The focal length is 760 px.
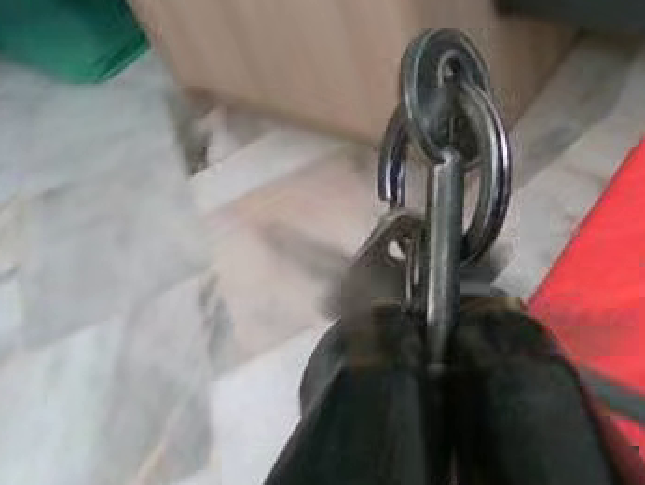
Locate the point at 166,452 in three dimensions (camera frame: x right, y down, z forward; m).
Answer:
(-0.202, 0.274, 0.988)

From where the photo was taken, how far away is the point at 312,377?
8.0 cm

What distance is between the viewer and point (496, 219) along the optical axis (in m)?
0.095

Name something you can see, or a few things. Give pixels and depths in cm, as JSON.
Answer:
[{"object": "held keys", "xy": [444, 168], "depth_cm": 9.0}]

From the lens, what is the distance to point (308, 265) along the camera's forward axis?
3.680ft

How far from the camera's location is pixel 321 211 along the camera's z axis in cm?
118.8

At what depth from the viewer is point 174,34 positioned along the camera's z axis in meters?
1.261

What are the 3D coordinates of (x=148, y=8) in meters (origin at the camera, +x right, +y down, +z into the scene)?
(-0.273, -0.368, 1.250)

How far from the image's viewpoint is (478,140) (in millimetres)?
94

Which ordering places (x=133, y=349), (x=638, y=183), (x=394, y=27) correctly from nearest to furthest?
(x=638, y=183) < (x=394, y=27) < (x=133, y=349)

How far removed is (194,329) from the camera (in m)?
1.109

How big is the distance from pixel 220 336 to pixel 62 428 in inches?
9.75

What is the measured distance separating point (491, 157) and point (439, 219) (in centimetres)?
1.3

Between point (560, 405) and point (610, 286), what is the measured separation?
1.367ft

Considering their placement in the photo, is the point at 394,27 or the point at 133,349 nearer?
the point at 394,27

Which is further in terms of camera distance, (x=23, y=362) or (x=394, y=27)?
(x=23, y=362)

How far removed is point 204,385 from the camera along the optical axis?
1040 mm

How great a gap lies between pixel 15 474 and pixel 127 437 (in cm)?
16.3
